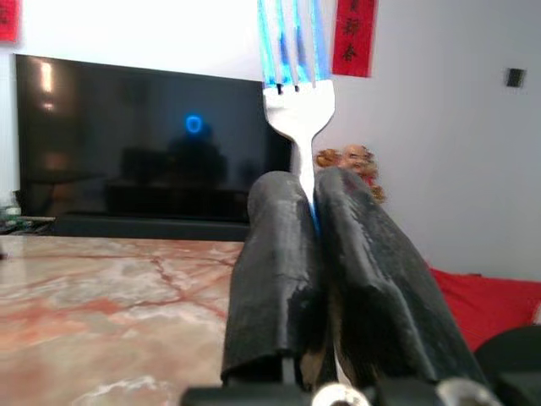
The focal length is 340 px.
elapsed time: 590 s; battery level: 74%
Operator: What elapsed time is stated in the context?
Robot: The stated elapsed time is 590 s.
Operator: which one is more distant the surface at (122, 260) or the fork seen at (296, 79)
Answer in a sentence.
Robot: Given the surface at (122, 260) and the fork seen at (296, 79), the farther one from the lens is the surface at (122, 260).
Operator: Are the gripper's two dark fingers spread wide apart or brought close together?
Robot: Brought close together.
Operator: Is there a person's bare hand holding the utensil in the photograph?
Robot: No, there is not.
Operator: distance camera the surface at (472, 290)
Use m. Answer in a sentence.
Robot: The distance from the camera to the surface at (472, 290) comes out to 0.866 meters.
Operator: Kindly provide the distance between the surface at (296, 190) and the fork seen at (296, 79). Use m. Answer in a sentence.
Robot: From the surface at (296, 190) to the fork seen at (296, 79) it is 0.047 meters.
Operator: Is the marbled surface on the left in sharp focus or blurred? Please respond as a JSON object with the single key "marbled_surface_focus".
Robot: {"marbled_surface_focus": "blurred"}
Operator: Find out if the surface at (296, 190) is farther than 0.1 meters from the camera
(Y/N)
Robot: N
